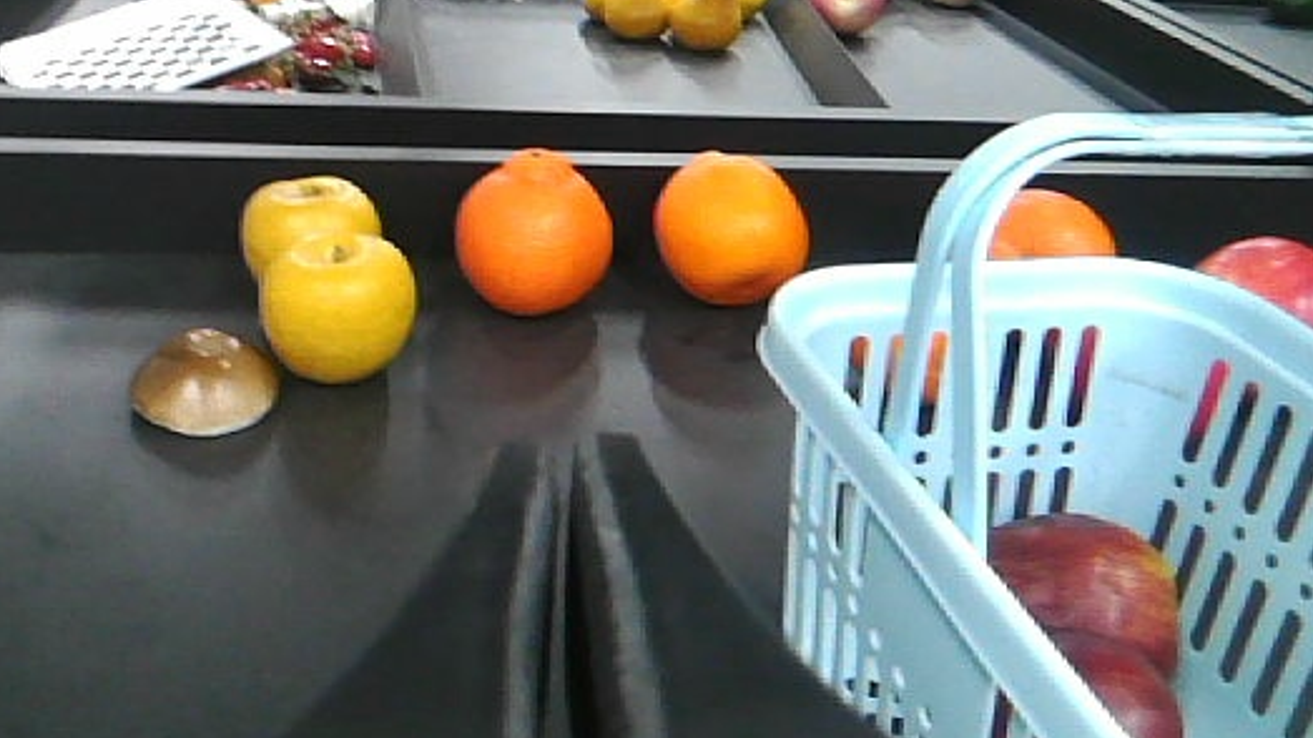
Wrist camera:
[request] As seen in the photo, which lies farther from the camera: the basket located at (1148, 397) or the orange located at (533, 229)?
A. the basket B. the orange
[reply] B.
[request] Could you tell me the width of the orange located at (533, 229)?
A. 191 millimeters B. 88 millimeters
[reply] B.
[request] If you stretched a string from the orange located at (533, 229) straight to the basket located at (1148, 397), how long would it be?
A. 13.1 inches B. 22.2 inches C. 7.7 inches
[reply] A.
